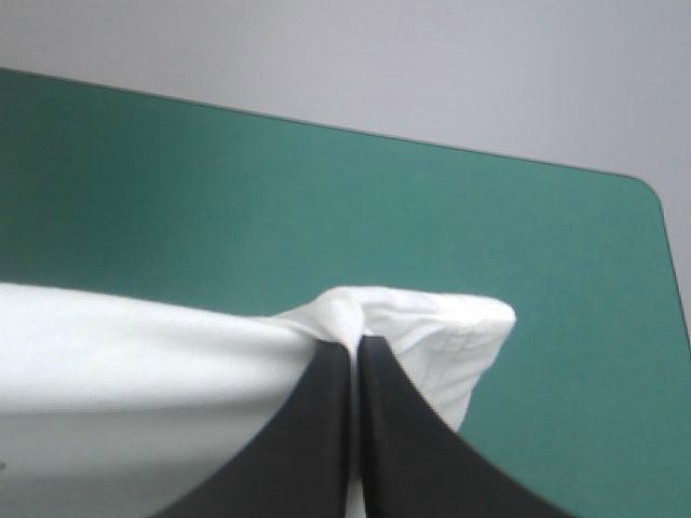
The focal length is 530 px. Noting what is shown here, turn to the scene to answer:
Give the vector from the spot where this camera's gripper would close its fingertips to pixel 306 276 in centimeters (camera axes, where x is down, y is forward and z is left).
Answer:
(0.7, 35.7, 3.6)

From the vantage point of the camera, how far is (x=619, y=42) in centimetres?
71.2

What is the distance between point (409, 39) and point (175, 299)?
0.41 m

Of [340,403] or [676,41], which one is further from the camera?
[676,41]

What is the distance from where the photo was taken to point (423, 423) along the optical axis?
0.08m

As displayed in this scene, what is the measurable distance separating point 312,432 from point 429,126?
538 mm

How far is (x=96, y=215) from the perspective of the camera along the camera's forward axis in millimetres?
473

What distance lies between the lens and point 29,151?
48.8 cm

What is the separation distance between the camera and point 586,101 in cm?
64.9

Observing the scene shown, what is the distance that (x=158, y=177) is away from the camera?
50.0 centimetres

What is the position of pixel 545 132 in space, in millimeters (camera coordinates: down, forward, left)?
(-117, 614, -230)

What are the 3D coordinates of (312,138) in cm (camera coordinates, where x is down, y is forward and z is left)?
(-9.9, 55.2, 3.3)

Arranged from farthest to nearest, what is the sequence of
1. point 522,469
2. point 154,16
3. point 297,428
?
point 154,16
point 522,469
point 297,428

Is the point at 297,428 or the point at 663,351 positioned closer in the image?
the point at 297,428

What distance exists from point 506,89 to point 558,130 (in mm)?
77

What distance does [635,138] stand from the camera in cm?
63.4

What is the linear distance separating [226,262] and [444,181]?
0.782 feet

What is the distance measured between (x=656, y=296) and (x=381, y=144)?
1.035ft

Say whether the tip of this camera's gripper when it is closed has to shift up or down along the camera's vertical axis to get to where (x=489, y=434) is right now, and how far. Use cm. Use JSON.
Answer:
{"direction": "down", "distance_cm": 13.4}

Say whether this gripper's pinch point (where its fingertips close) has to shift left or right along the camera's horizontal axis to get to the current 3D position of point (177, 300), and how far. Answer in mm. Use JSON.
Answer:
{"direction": "left", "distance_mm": 142}

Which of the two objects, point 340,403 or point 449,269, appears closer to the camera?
point 340,403

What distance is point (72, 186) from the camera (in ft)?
1.58

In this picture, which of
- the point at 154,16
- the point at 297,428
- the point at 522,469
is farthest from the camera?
the point at 154,16

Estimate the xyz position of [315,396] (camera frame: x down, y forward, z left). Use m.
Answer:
(0.028, 0.091, 0.005)

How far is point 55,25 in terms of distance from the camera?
0.56 metres

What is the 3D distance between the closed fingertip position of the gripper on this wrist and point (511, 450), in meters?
0.38

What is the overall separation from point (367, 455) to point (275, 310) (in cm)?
37.4
